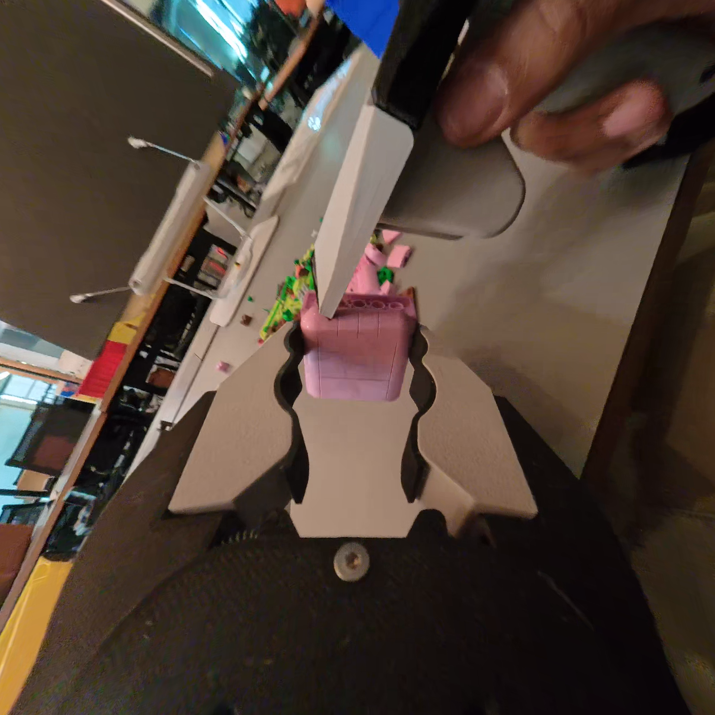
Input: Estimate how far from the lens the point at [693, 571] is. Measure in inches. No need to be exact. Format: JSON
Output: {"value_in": 3}
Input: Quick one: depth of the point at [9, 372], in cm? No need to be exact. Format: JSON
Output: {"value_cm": 448}
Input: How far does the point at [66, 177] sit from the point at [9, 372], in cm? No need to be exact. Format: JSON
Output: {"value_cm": 631}
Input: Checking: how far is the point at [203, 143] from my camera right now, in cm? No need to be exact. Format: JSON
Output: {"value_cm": 44}
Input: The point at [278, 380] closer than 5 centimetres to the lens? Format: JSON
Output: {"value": false}
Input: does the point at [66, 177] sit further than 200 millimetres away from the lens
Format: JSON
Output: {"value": true}
